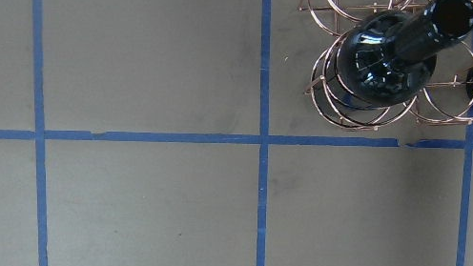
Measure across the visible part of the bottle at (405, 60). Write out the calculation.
Real size ≈ 6.5 cm
Edges: (391, 11), (415, 94)
Size in the image = sqrt((415 - 391)^2 + (94 - 11)^2) = 86 px
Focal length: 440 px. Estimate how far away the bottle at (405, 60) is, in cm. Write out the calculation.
Distance = focal length * real size / size in the image = 440 * 6.5 / 86 = 33.3 cm
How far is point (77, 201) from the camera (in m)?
0.49
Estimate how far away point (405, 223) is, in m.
0.52
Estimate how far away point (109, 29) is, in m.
0.47
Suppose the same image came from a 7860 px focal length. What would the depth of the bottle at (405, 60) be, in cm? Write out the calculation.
Distance = focal length * real size / size in the image = 7860 * 6.5 / 86 = 594.1 cm
